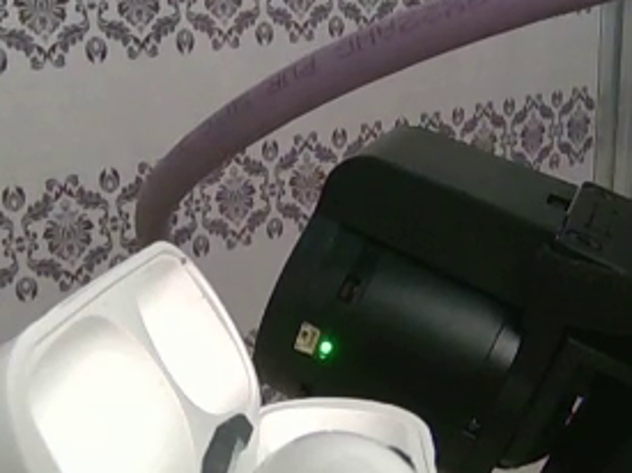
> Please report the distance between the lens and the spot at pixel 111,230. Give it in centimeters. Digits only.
55.9
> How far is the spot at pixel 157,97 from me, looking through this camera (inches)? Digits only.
22.0
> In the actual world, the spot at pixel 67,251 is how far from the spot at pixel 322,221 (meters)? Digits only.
0.379
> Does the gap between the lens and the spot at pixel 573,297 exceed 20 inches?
No
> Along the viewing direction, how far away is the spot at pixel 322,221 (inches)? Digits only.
7.8
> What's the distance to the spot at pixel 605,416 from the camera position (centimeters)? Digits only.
19.0
